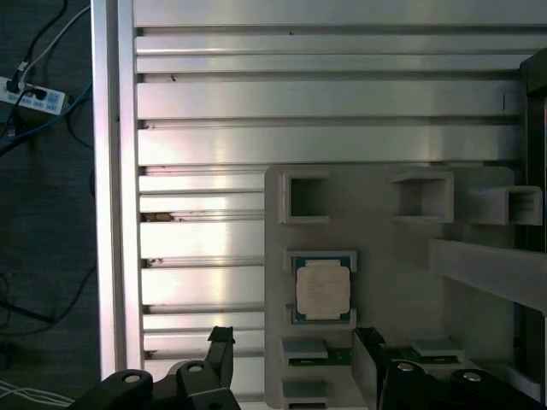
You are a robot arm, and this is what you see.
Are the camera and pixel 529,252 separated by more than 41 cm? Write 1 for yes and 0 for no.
0
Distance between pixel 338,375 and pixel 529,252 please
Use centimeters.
Roughly 17.9 cm in a straight line.
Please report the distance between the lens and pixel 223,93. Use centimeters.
28.9 cm from the camera.
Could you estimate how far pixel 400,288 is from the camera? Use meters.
Close to 0.289 m.
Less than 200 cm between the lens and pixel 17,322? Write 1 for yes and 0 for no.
1
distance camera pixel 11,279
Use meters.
About 1.101 m from the camera.
